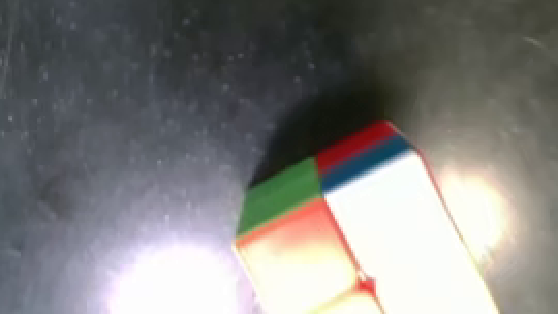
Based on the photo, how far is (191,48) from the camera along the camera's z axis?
20.7cm

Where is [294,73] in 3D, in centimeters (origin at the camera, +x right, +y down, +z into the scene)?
(0.5, -2.5, 20.7)

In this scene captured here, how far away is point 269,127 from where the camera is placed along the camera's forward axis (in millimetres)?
210

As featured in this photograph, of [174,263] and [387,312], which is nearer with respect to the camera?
[387,312]

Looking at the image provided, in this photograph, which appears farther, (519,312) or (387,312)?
(519,312)

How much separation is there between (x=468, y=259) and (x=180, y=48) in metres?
0.104

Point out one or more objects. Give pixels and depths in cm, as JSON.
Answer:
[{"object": "cube", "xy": [366, 257], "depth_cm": 16.4}]

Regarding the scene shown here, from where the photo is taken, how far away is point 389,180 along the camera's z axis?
0.527 feet

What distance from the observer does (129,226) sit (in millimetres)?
217

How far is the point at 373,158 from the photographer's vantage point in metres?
0.171

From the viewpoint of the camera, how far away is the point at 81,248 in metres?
0.219

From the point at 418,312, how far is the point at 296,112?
74mm

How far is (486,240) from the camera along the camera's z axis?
215 mm

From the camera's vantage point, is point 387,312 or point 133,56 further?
point 133,56

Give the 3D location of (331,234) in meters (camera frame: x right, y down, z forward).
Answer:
(0.013, 0.019, 0.164)

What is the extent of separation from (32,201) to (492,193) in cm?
14.6

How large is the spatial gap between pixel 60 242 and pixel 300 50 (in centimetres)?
9.8

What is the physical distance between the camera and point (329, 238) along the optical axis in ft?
0.538
